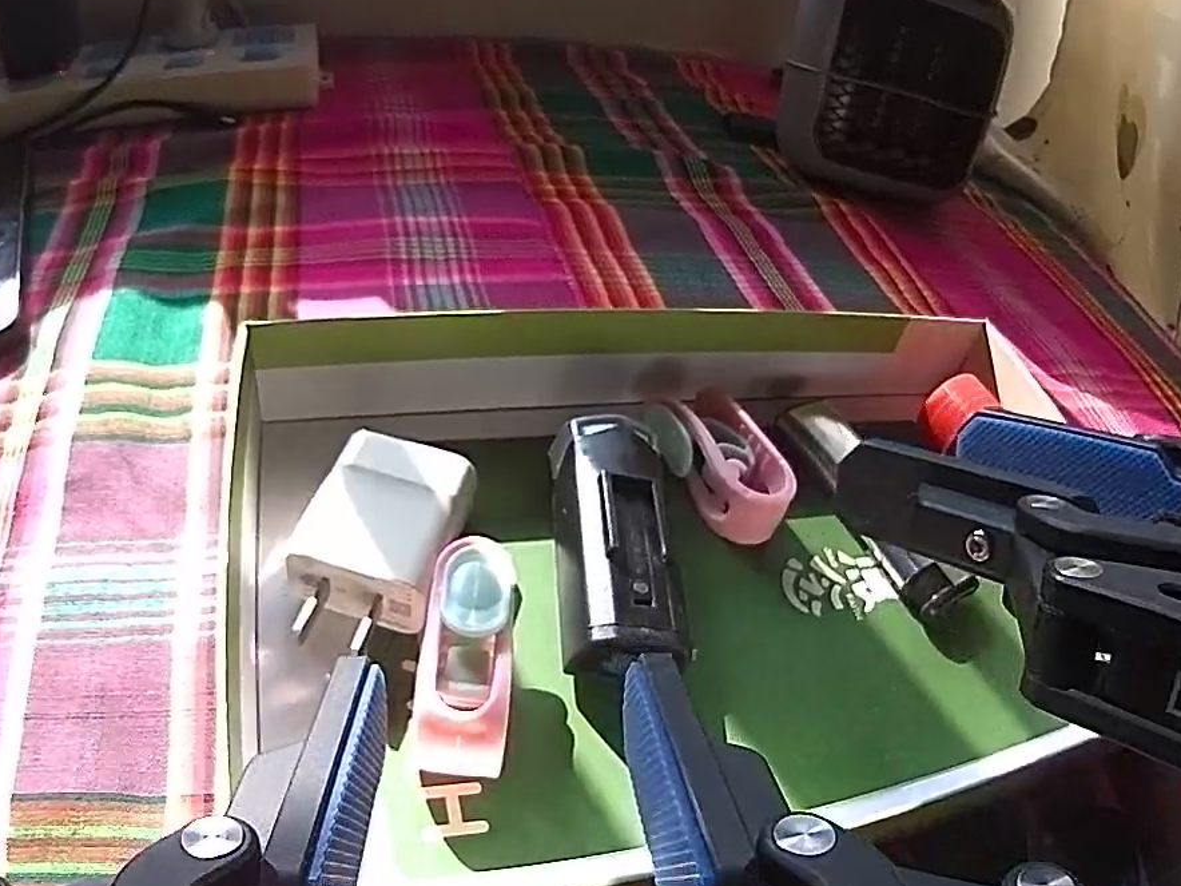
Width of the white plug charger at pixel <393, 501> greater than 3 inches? no
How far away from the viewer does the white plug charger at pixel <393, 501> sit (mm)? 184 millimeters
